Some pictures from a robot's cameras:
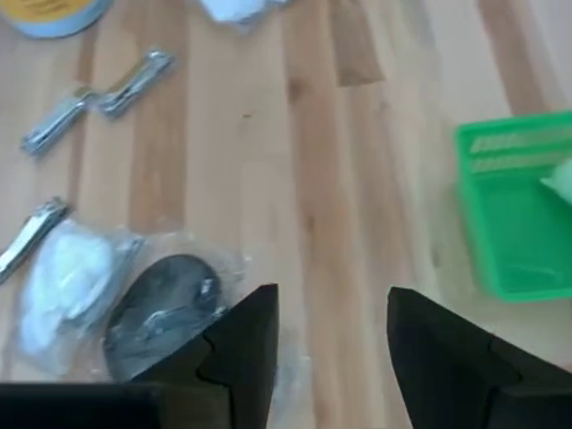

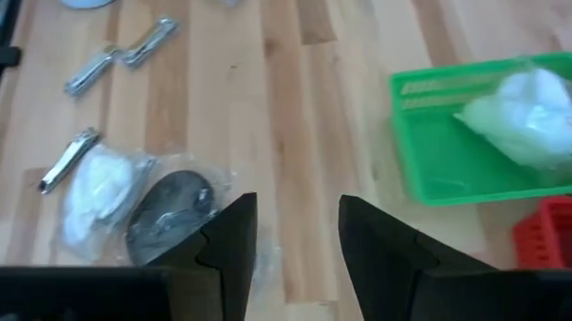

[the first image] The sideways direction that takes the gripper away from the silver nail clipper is right.
